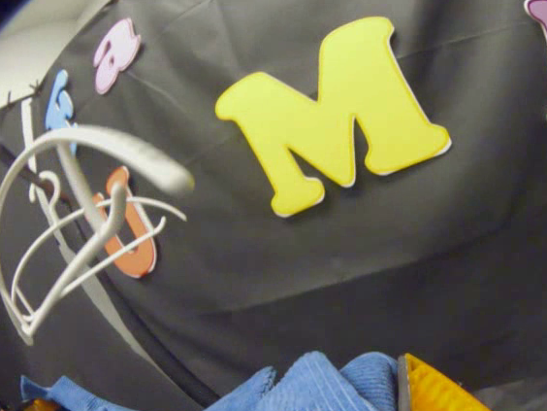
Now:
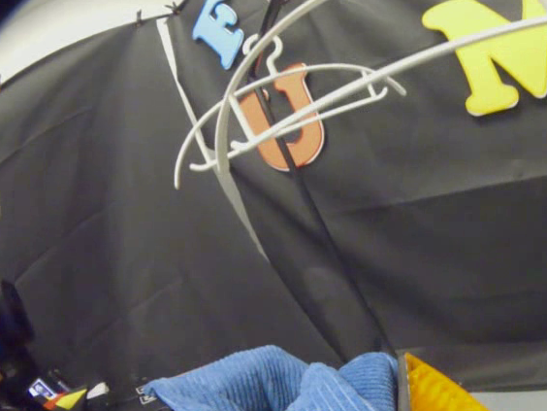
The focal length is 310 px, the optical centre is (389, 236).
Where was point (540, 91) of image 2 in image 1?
[347, 179]
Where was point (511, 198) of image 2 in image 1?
[341, 296]
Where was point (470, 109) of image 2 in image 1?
[277, 210]
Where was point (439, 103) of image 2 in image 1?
[247, 205]
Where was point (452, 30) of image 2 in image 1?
[244, 118]
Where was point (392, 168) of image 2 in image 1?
[220, 275]
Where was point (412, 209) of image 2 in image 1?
[251, 312]
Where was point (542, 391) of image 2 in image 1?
out of view
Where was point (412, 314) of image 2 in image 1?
hidden
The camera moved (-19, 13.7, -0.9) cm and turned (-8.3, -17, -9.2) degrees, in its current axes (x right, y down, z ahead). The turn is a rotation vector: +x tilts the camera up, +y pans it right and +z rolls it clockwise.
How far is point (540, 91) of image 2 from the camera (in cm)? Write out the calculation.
In image 1: (347, 179)
Lens distortion: too large to triangulate
Depth by eye ≈ 48.5 cm
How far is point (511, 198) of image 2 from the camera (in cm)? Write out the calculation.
In image 1: (341, 296)
Lens distortion: too large to triangulate
Depth by eye ≈ 63.1 cm
